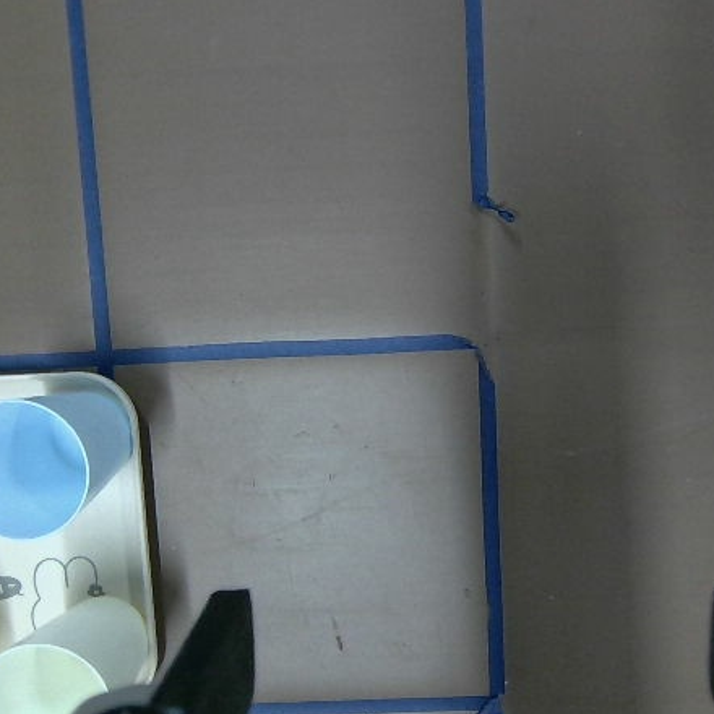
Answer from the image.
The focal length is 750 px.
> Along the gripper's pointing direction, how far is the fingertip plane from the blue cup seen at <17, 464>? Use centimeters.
28.1 cm
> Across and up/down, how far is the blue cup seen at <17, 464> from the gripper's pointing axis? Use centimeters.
25.8 cm left, 5.0 cm down
